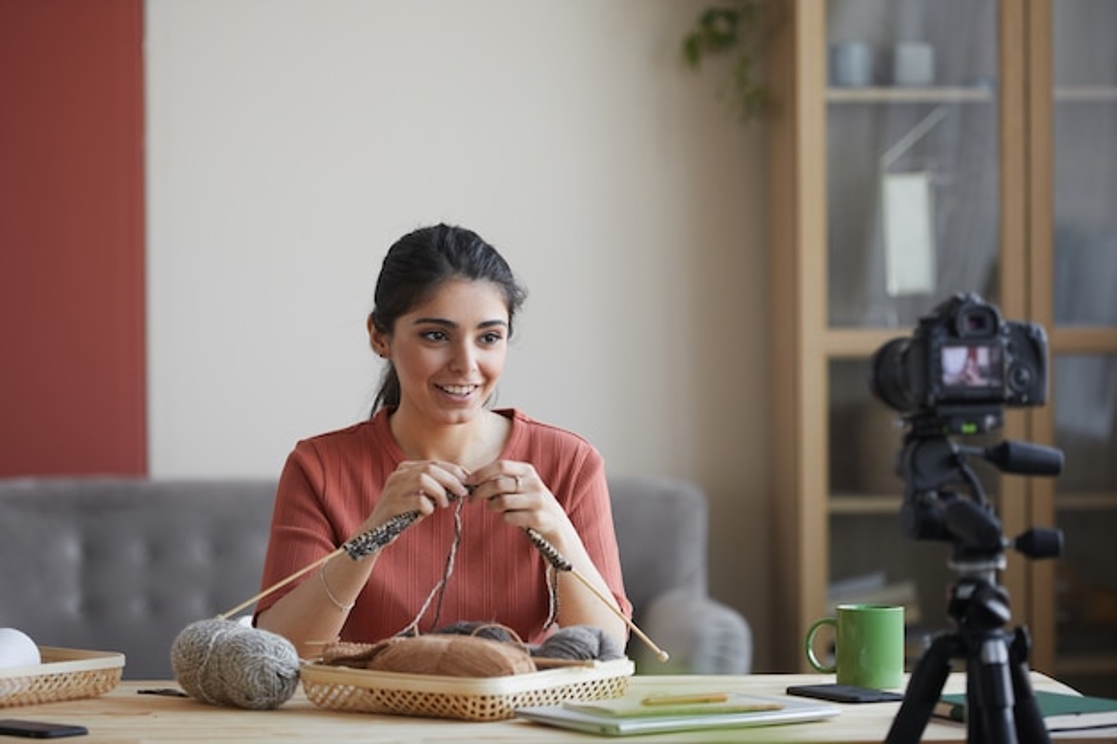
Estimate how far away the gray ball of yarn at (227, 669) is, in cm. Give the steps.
Opposite edges: (170, 654), (300, 672)
Real size across the view ≈ 15.3 cm
Size in the image = sqrt((300 - 170)^2 + (672 - 654)^2) = 131 px
Focal length ≈ 2930 px
Depth = focal length * real size / size in the image = 2930 * 15.3 / 131 = 342.2 cm
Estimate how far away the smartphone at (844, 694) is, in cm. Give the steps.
Opposite edges: (787, 687), (900, 701)
Real size across the view ≈ 13.7 cm
Size in the image = sqrt((900 - 787)^2 + (701 - 687)^2) = 114 px
Depth = focal length * real size / size in the image = 2930 * 13.7 / 114 = 352.1 cm
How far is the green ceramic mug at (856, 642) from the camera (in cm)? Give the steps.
Opposite edges: (804, 646), (905, 646)
Real size across the view ≈ 12.4 cm
Size in the image = 905 - 804 = 101 px
Depth = focal length * real size / size in the image = 2930 * 12.4 / 101 = 359.7 cm
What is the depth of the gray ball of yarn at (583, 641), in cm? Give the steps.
Opposite edges: (531, 650), (623, 650)
Real size across the view ≈ 10.8 cm
Size in the image = 623 - 531 = 92 px
Depth = focal length * real size / size in the image = 2930 * 10.8 / 92 = 344.0 cm
